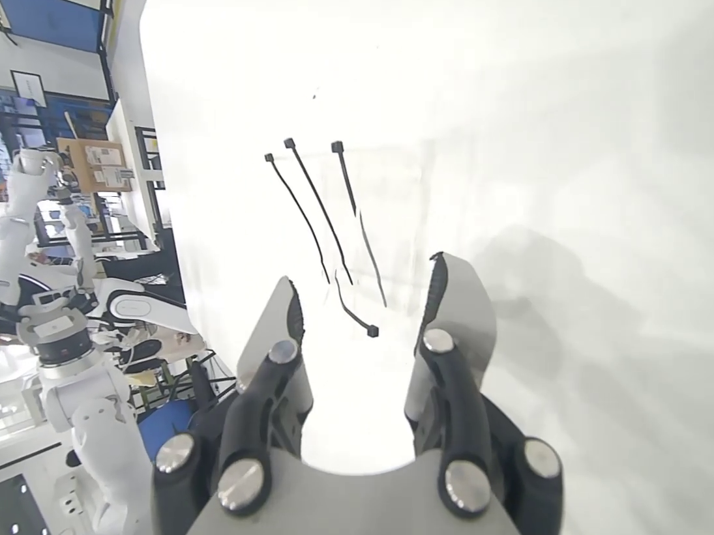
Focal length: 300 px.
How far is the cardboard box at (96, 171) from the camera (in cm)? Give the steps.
Real span ≈ 24.4 cm
Opposite edges: (96, 140), (96, 191)
Apparent span = 191 - 140 = 51 px
Distance from the camera = focal length · real span / apparent span = 300 · 24.4 / 51 = 143.5 cm
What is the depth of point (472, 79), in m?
0.128
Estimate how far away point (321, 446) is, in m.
0.298
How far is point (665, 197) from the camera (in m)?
0.092
